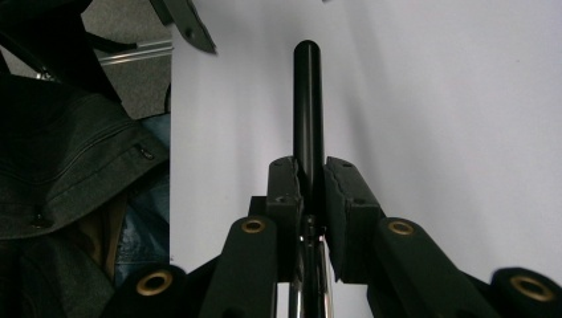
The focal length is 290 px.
Give me the range from the camera to the spot at (294, 194). Report lengths in cm. Number only.
7.5

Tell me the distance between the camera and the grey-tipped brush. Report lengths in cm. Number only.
no grey-tipped brush visible

need distance the spot at (410, 143) to the black rounded-end rod at (308, 105)
Report lengths in cm. Number only.
15.8

